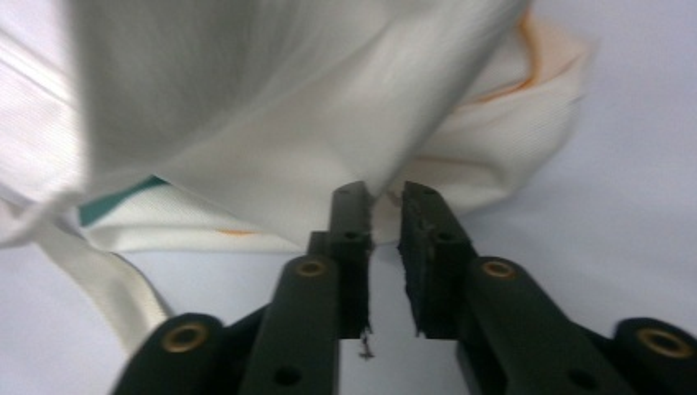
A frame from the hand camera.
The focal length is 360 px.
Query: Guess how far the cloth located at <286, 106> is from the lens. Measure in cm.
Result: 13.9
Query: Using depth, how far is the spot at pixel <521, 38> from the cloth located at <286, 106>? Measure in cm.
Result: 10.7
Query: closest to cam between the spot at pixel <147, 209> and the spot at pixel <421, 323>?
Result: spot at pixel <421, 323>
Query: Tell me the distance from the camera to the spot at pixel <268, 298>. Measure in cm.
Result: 15.1
Query: How much further from the lens than the spot at pixel <354, 288> is the spot at pixel <520, 229>? Measure in cm.
Result: 7.0
Query: what's the real distance the spot at pixel <520, 229> to the spot at pixel <147, 209>
Measure in cm.
Result: 15.7
Query: Find the depth of the spot at pixel <258, 262>. Measure in cm.
Result: 15.8
Query: how far away is the spot at pixel <268, 298> from the spot at pixel <354, 288>
Measure in cm.
Result: 8.6
